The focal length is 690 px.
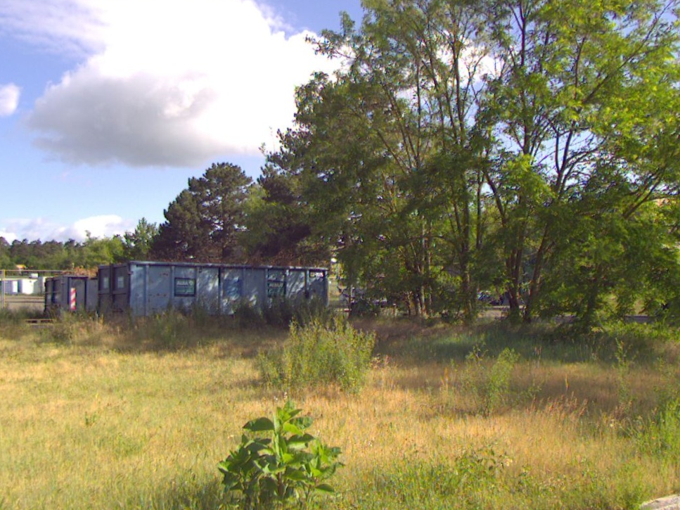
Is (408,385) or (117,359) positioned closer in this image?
(408,385)

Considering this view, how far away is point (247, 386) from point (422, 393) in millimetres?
2320

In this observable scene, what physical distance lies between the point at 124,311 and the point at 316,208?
5566mm

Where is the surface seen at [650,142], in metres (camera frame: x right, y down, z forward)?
(5.87, -2.05, 13.98)

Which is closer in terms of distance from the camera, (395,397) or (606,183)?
(395,397)

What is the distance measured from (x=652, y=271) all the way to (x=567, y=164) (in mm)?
5263

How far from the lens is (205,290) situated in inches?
752

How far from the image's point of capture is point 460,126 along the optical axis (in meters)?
16.2

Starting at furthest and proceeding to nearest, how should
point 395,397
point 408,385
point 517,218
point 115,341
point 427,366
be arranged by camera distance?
point 517,218, point 115,341, point 427,366, point 408,385, point 395,397

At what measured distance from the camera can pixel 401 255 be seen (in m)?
18.8

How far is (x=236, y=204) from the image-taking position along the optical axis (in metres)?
73.0

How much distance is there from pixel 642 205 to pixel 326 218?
681cm

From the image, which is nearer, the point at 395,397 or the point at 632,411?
the point at 632,411

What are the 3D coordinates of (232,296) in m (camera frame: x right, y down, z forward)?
(-2.92, 1.07, 18.46)

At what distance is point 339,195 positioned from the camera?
18093 mm

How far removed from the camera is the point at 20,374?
995 centimetres

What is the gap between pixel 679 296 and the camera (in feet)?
42.0

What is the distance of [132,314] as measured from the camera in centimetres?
1620

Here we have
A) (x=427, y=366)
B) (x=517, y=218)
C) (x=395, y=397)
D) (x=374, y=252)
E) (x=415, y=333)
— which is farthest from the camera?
(x=374, y=252)

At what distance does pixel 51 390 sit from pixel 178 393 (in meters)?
1.64

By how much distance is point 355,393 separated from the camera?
8.90 metres

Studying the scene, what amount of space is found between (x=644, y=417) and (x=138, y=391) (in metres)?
6.02

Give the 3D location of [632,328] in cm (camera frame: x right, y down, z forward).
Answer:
(588, 145, 1474)
